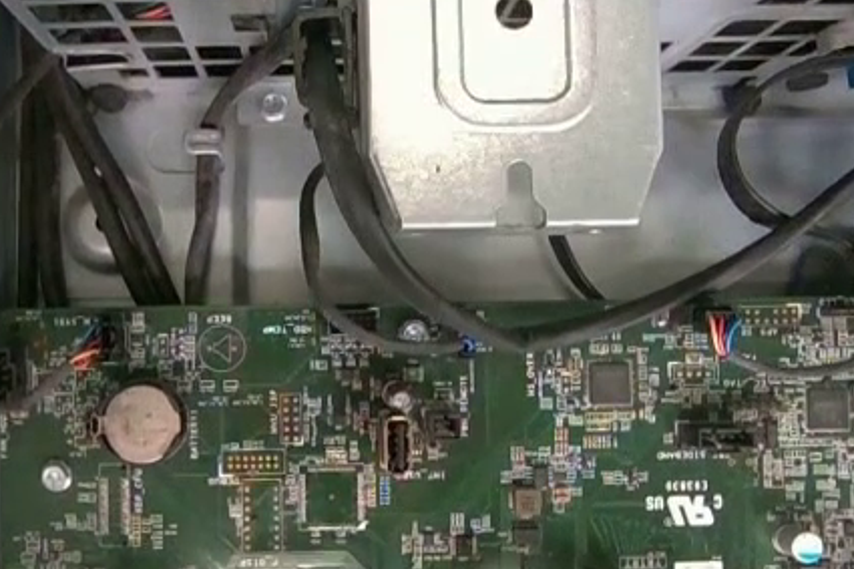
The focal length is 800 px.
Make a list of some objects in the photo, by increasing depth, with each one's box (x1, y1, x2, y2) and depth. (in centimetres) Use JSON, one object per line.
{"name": "black cable", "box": [185, 20, 293, 306], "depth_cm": 19.6}
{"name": "cylindrical capacitor", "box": [774, 523, 824, 567], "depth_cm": 20.0}
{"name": "black cable", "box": [299, 165, 460, 356], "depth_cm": 20.4}
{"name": "silver screw", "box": [40, 460, 72, 493], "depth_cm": 20.7}
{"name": "silver screw", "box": [398, 318, 430, 342], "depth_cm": 21.0}
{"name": "black cable", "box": [549, 235, 605, 302], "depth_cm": 21.5}
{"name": "black cable", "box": [50, 72, 181, 306], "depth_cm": 21.7}
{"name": "silver screw", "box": [261, 92, 287, 123], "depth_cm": 22.3}

